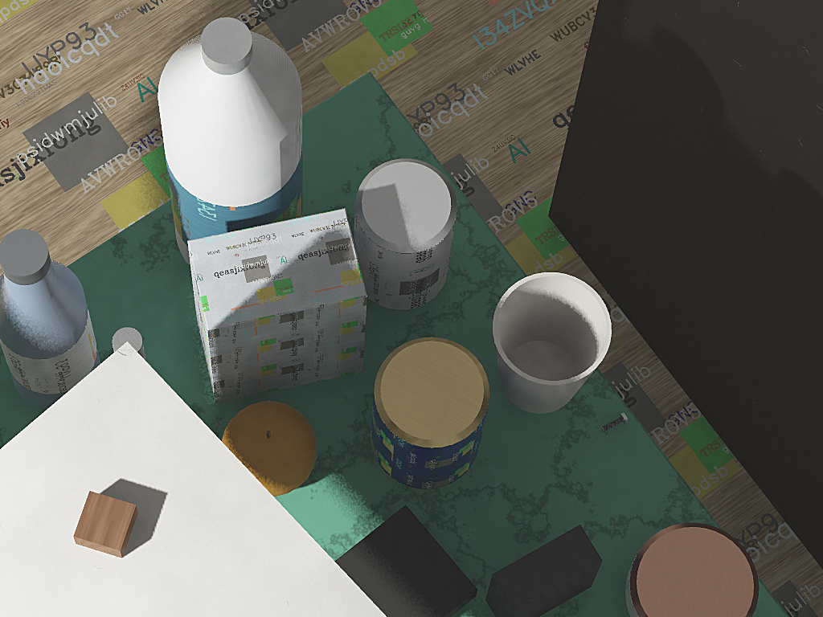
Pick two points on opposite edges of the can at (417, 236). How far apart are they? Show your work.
Real span ≈ 6.5 cm
Opposite edges: (355, 227), (452, 241)
Span in pixels = sqrt((452 - 355)^2 + (241 - 227)^2) = 98 px
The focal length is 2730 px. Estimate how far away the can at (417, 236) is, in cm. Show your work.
Distance = focal length * real span / span in pixels = 2730 * 6.5 / 98 = 181.1 cm
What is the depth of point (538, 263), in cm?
259.4
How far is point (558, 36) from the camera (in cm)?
267.1
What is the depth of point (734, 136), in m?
2.072
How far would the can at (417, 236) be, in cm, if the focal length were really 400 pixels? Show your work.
Distance = focal length * real span / span in pixels = 400 * 6.5 / 98 = 26.5 cm
